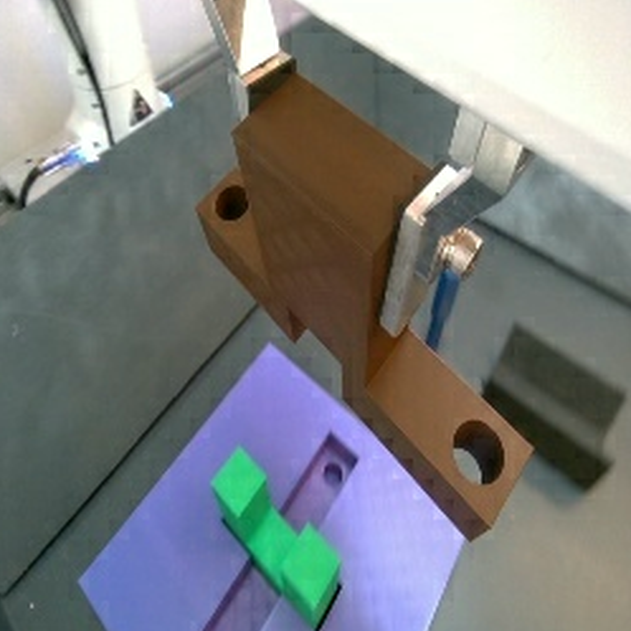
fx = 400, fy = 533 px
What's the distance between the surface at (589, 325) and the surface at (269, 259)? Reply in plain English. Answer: My estimate is 491 mm.
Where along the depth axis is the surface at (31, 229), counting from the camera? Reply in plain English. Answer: I'd estimate 366 mm.
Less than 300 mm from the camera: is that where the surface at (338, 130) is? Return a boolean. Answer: true
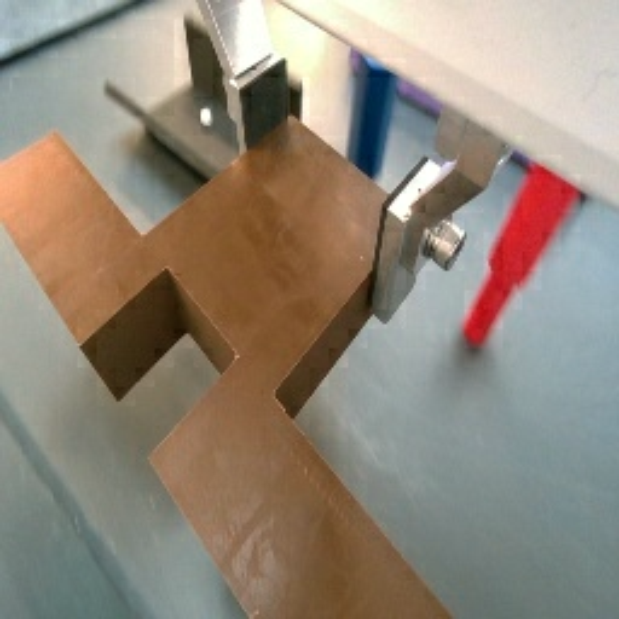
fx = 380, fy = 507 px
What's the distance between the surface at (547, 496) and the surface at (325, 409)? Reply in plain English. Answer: My estimate is 118 mm.
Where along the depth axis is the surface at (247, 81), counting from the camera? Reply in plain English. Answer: I'd estimate 140 mm.
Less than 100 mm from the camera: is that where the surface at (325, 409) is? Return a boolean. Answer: false
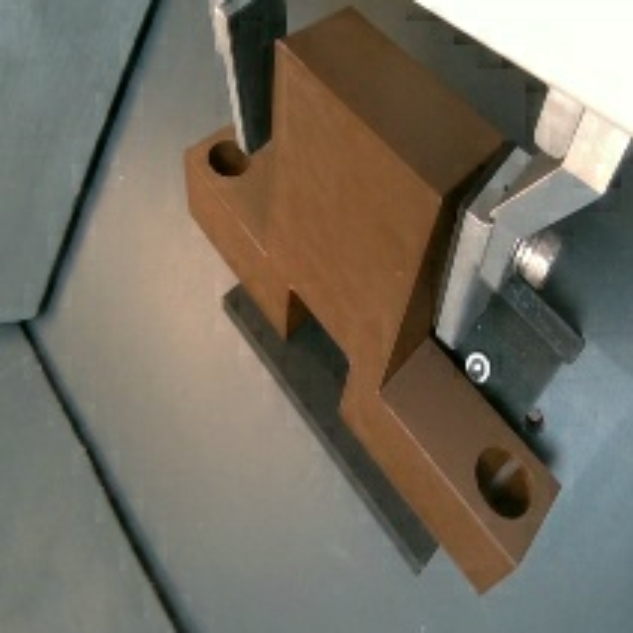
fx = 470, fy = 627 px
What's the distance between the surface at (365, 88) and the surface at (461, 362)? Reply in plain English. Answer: My estimate is 104 mm.
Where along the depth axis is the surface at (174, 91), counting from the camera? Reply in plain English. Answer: I'd estimate 277 mm.
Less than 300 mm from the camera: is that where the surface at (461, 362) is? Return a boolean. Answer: true
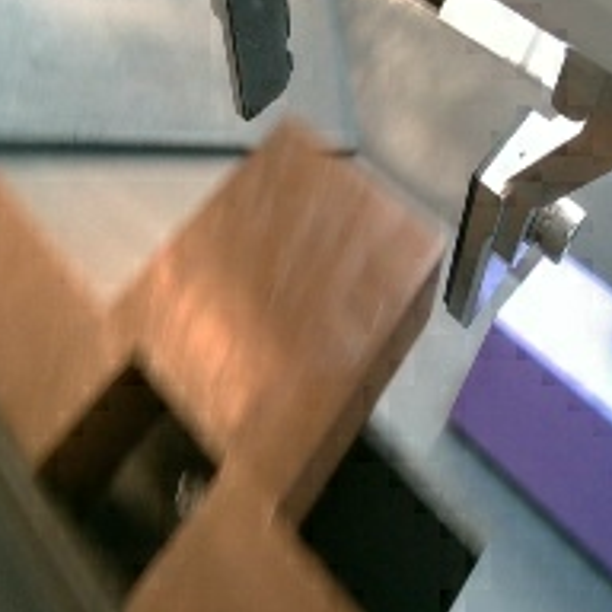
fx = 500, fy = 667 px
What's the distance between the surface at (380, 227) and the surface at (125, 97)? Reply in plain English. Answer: My estimate is 247 mm.
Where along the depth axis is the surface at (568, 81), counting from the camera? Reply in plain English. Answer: I'd estimate 89 mm.
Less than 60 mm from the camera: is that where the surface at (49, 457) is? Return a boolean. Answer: false
